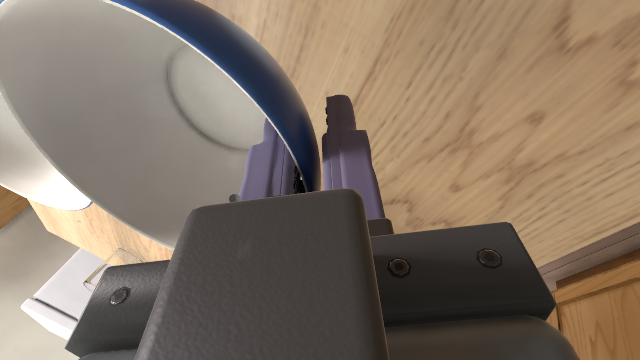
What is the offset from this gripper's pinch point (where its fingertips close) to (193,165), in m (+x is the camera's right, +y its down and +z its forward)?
(-0.078, 0.016, 0.060)

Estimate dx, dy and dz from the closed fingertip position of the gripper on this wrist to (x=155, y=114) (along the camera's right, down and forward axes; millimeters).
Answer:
(-95, -14, 44)

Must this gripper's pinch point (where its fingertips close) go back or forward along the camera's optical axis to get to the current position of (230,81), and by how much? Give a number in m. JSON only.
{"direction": "forward", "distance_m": 0.022}

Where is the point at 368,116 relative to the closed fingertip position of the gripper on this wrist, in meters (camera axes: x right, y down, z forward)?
(0.043, -0.026, 0.117)

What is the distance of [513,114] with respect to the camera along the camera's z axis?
0.231m

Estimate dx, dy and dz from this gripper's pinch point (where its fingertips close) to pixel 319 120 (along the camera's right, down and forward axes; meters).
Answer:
(0.003, -0.027, 0.137)

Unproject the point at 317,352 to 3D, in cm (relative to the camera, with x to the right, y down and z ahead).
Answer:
(0.0, 1.9, 3.8)

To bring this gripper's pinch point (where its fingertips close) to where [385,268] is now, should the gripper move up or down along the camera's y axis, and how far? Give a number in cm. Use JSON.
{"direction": "down", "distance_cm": 4.4}

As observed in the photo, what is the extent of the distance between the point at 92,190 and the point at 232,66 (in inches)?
5.65

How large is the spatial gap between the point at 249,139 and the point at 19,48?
10.8 cm

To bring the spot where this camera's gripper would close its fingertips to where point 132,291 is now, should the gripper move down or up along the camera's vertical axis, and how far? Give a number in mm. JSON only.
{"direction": "down", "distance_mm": 50}

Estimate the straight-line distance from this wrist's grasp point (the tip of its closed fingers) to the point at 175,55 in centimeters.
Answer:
8.7

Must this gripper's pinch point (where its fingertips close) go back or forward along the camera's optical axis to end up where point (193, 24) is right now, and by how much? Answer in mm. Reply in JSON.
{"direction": "back", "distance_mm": 57}

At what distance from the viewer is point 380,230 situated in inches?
3.39

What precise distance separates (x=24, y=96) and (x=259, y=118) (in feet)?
0.352

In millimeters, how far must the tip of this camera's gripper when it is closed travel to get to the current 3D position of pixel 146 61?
98

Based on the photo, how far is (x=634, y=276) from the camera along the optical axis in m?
1.039

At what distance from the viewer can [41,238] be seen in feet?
7.486

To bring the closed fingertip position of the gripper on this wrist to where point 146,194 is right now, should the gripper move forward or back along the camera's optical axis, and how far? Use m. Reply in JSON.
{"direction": "forward", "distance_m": 0.052}

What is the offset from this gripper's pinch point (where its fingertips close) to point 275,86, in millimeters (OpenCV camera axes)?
(-12, -6, -44)
